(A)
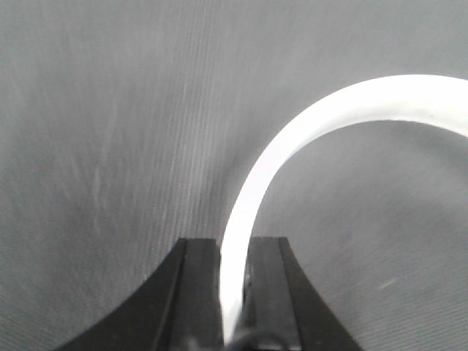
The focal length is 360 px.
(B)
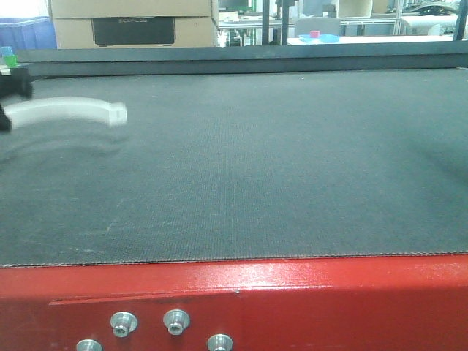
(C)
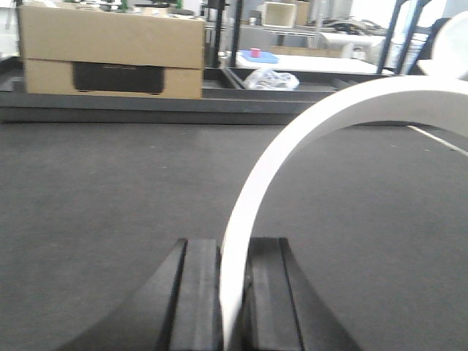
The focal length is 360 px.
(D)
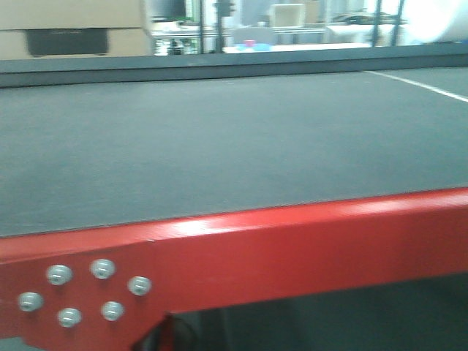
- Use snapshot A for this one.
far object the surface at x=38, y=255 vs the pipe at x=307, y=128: the surface at x=38, y=255
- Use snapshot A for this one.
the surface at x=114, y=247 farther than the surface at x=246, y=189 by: 4.9 cm
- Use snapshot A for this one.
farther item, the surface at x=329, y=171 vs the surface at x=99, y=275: the surface at x=329, y=171
